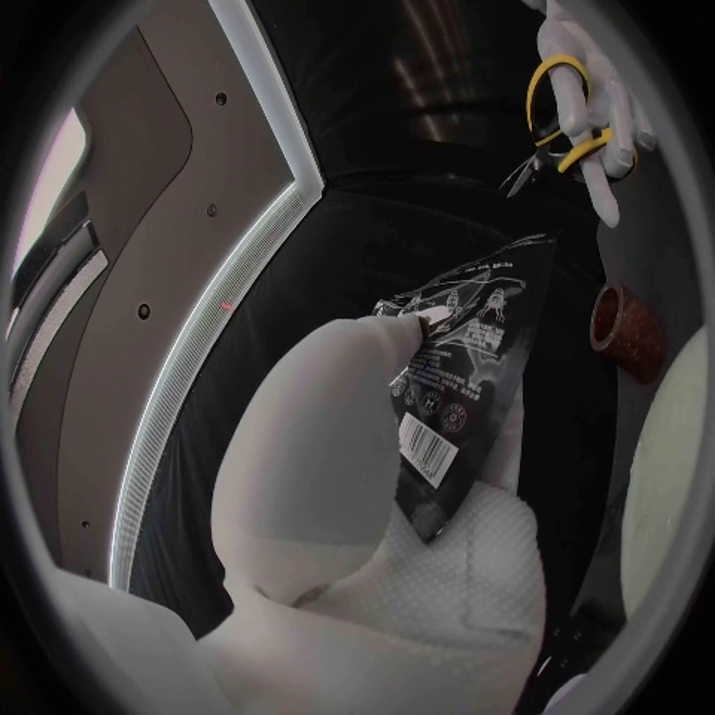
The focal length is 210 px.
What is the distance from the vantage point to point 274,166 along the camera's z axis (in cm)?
104.5

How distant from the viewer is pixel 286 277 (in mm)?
1097

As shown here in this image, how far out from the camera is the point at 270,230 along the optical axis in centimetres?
120.7

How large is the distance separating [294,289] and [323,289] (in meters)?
0.199

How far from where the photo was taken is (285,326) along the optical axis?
3.052 feet

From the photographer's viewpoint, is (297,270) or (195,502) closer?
(195,502)

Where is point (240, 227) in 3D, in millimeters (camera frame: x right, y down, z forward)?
(-747, -642, 1056)

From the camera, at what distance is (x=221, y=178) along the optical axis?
845mm

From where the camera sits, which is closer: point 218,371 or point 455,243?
point 455,243

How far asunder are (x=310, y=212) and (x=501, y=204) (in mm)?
1231

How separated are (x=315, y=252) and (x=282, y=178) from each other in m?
0.548

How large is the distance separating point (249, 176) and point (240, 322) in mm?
736

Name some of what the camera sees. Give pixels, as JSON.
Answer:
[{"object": "packet", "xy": [465, 358]}]

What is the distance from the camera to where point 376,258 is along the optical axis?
2.927 ft

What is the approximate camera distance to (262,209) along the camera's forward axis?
112.2 centimetres

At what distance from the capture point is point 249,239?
1.122 metres

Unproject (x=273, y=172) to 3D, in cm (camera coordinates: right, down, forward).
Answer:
(-56.2, -95.3, 105.6)
